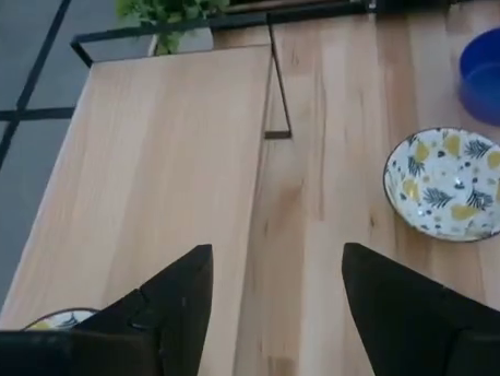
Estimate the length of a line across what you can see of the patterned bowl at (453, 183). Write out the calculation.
True size ≈ 11.6 cm
Opposite edges: (454, 128), (454, 241)
Apparent size = 241 - 128 = 113 px
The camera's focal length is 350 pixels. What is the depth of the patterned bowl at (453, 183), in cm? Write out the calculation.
Depth = focal length × true size / apparent size = 350 × 11.6 / 113 = 35.9 cm
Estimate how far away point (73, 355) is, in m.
0.04
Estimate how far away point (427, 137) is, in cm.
37.1
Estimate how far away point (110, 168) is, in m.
0.33
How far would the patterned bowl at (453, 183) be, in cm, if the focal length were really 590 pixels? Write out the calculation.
Depth = focal length × true size / apparent size = 590 × 11.6 / 113 = 60.6 cm
